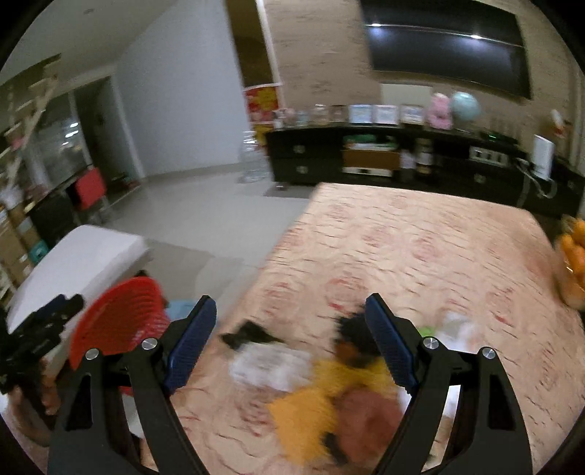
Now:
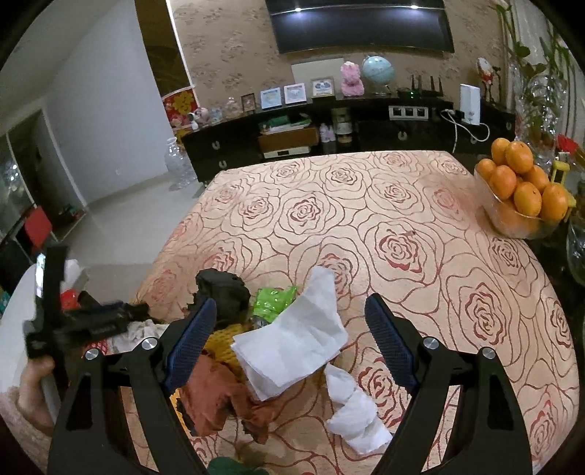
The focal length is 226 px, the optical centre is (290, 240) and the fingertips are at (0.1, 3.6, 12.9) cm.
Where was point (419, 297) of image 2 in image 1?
[511, 348]
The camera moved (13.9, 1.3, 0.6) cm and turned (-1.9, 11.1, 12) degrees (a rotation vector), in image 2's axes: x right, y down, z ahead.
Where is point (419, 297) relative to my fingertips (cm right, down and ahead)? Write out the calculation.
Same point in image 1: (511, 348)
Lens distortion: too large to triangulate
Depth by eye ≈ 21.4 cm
Right of the camera ≈ 14.2 cm
Down from the camera ≈ 6.3 cm
Offset = (right, down, depth) − fingertips = (14.2, 6.3, 21.4) − (0.1, 3.6, 12.9) = (14.1, 2.7, 8.5) cm
Between the fingers? no
